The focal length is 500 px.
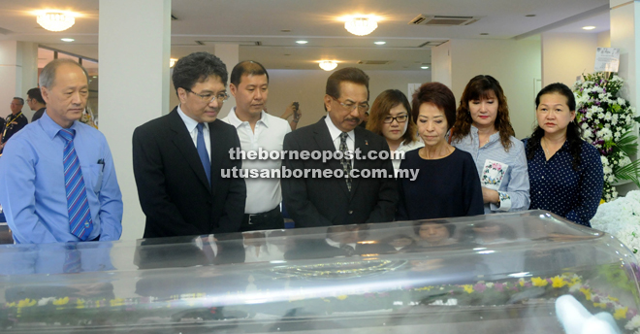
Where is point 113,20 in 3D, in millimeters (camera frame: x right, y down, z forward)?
(-1496, -1060, 3613)

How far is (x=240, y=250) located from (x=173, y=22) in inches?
287

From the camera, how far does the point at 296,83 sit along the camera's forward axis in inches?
573

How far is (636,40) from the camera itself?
191 inches

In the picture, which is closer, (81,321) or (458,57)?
(81,321)

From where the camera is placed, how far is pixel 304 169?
7.12ft

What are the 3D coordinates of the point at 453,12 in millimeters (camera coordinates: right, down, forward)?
(1831, -2124, 6832)

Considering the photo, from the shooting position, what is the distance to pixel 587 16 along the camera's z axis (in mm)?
7195

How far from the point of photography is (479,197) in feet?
6.88

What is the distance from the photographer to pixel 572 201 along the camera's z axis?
2439mm

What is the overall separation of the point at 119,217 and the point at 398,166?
4.52 feet

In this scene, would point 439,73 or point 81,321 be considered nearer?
point 81,321

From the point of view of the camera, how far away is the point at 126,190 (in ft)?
12.0

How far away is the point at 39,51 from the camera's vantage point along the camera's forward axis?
10.3 m

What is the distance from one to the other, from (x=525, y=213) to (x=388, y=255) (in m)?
0.54

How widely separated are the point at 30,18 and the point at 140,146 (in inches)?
275

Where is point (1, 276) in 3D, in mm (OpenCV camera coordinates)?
(-571, 196, 893)

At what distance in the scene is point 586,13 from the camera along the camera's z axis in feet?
23.2

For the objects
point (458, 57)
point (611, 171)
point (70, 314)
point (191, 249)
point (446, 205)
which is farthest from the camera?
point (458, 57)

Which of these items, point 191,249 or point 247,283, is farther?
point 191,249

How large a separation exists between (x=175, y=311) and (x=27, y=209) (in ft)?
4.04

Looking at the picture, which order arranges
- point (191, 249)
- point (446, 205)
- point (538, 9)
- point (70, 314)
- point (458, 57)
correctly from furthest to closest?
point (458, 57), point (538, 9), point (446, 205), point (191, 249), point (70, 314)

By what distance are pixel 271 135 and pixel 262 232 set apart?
50.1 inches
